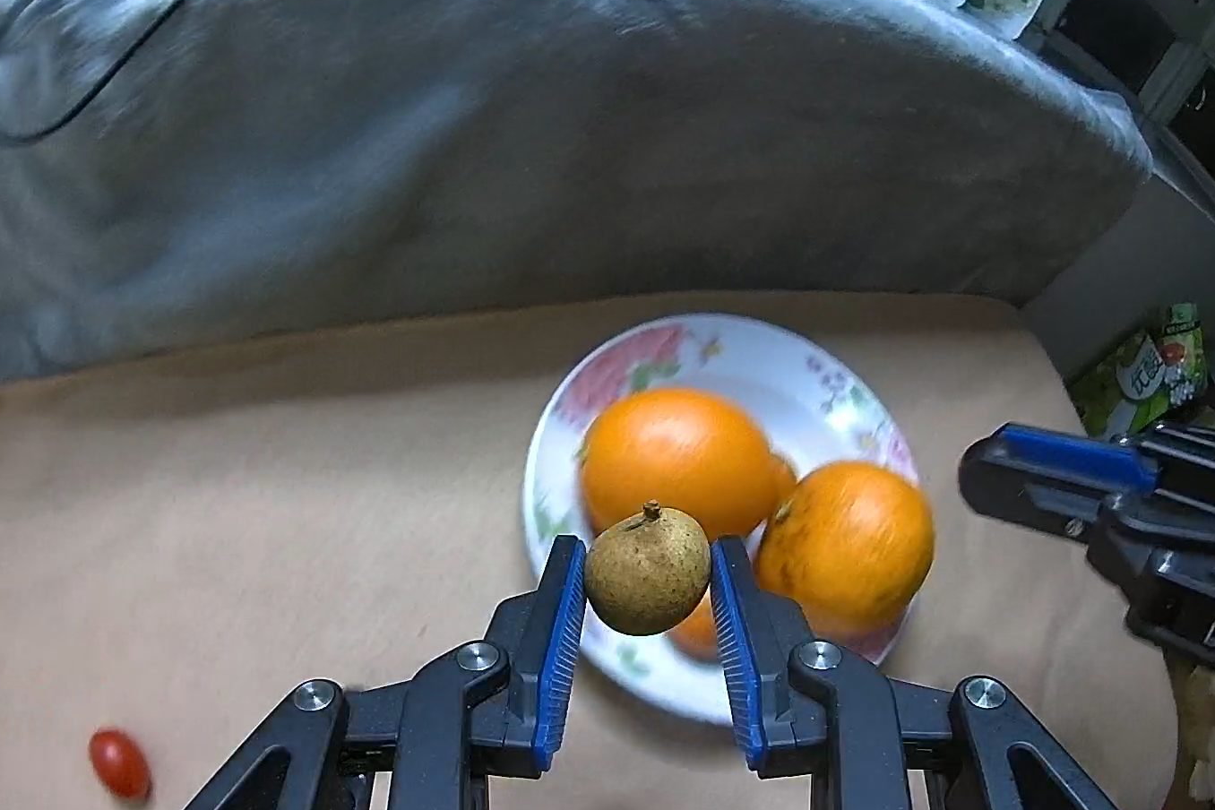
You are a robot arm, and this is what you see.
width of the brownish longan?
29 mm.
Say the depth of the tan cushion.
191 mm.
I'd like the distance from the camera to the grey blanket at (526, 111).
161 mm.
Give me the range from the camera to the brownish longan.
109 mm.
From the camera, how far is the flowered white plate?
267 mm.
